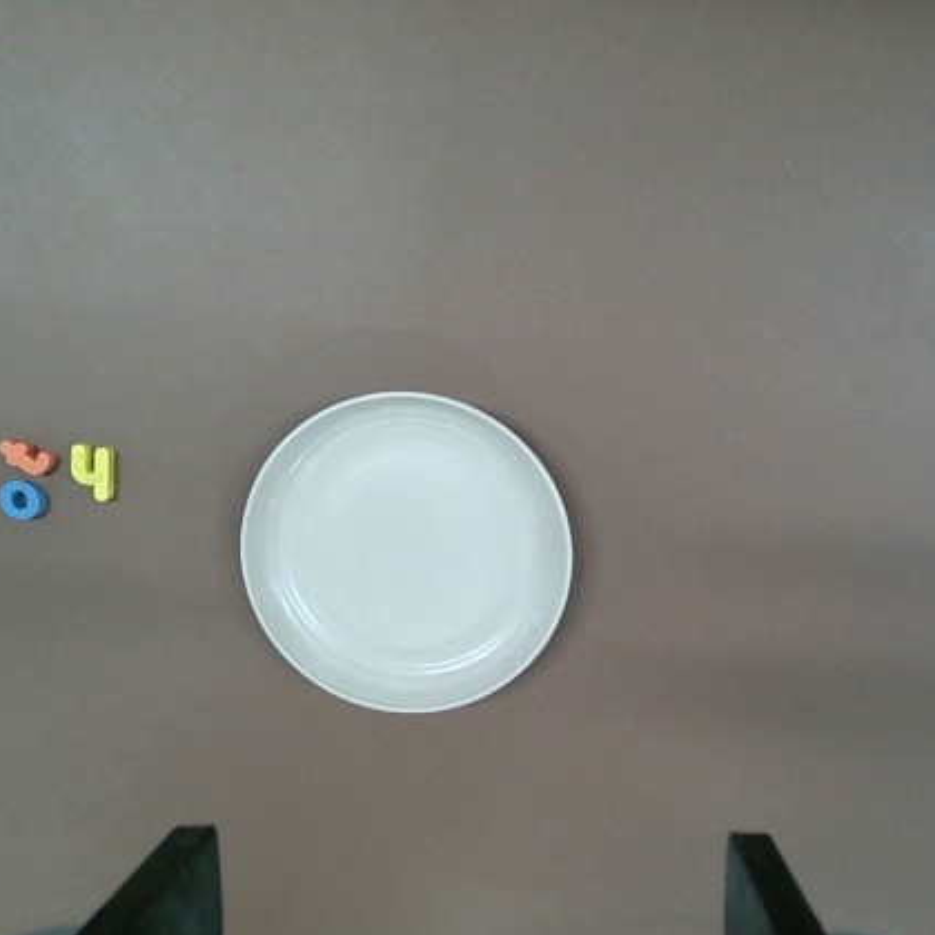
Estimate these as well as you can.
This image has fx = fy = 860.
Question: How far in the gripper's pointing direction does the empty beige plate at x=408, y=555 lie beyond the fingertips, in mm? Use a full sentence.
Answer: The fingertips would draw level with the empty beige plate at x=408, y=555 after a forward move of 376 mm.

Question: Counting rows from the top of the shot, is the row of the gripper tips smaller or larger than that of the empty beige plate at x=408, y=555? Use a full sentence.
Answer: The row number is larger for the gripper tips.

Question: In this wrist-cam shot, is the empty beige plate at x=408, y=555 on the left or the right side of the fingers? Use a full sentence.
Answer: With the gripper as reference, the empty beige plate at x=408, y=555 sits to the left.

